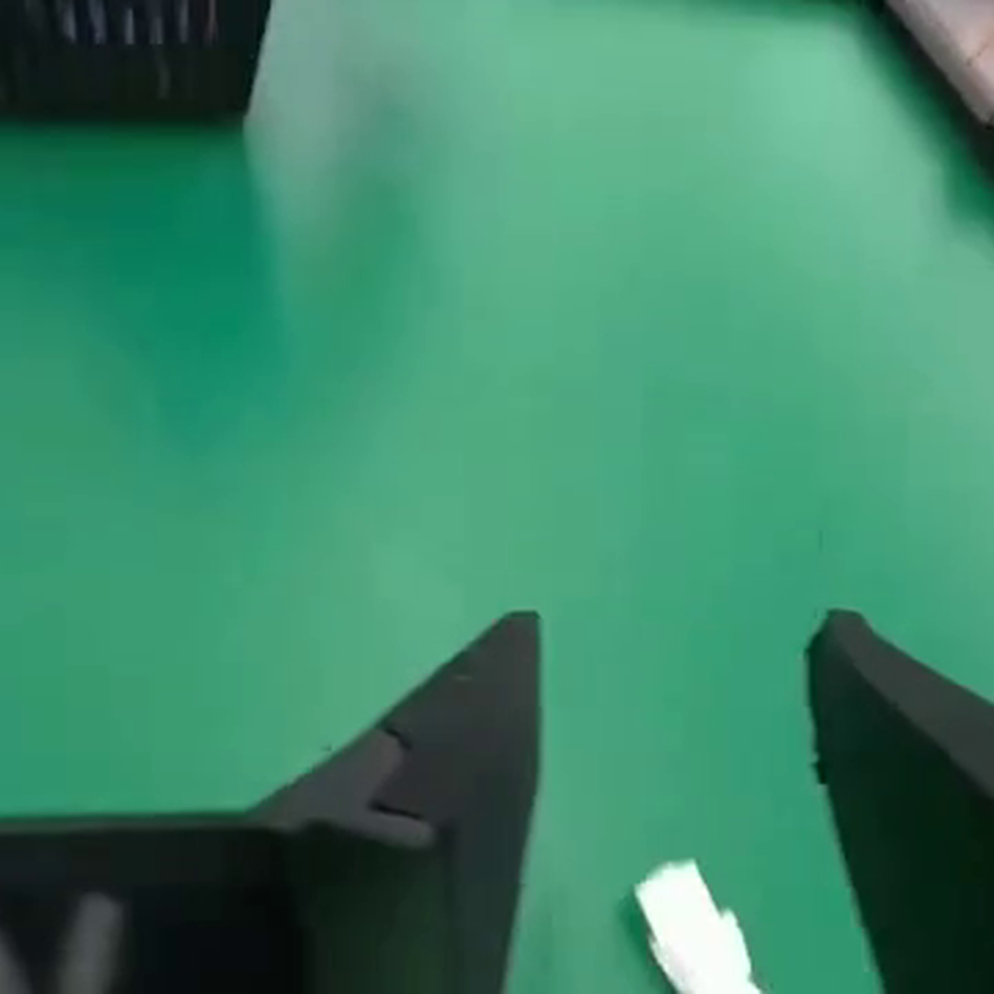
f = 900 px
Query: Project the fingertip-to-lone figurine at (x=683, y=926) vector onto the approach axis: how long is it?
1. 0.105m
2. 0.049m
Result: 2. 0.049m
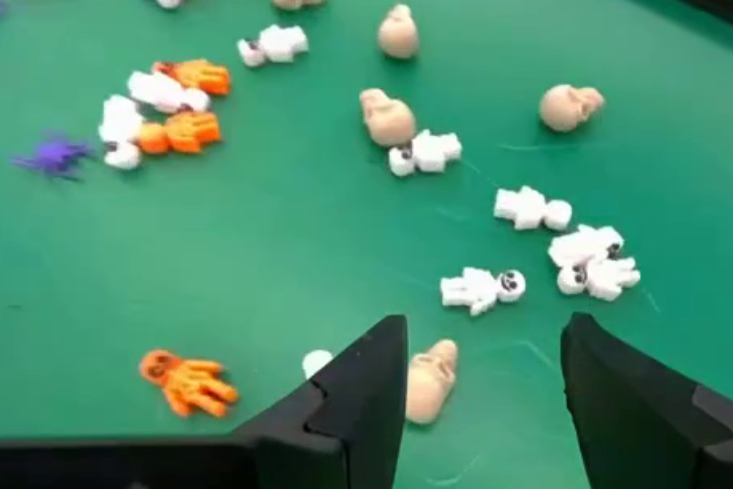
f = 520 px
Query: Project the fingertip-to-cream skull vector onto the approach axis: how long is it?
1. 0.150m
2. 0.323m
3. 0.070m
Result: 3. 0.070m
